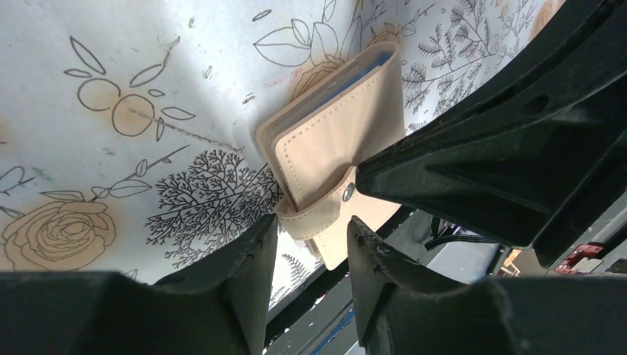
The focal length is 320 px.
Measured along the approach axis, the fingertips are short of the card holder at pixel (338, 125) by 0.023 m.
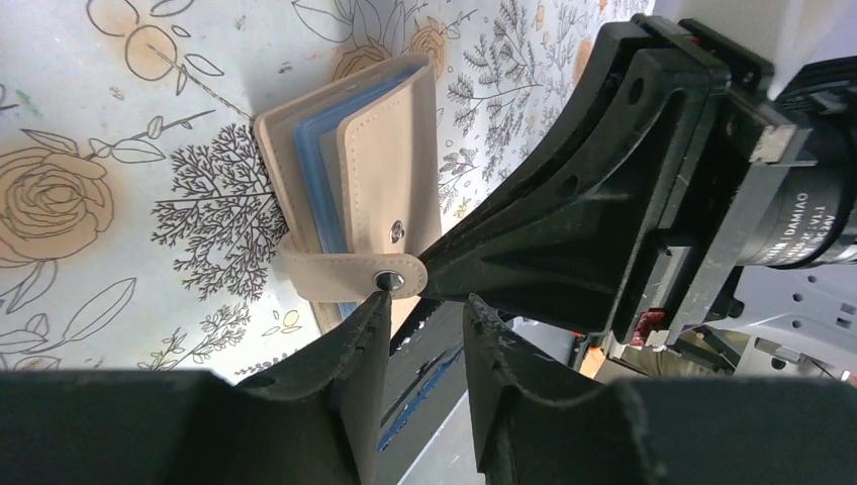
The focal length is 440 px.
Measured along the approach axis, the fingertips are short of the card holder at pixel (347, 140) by 0.024 m.
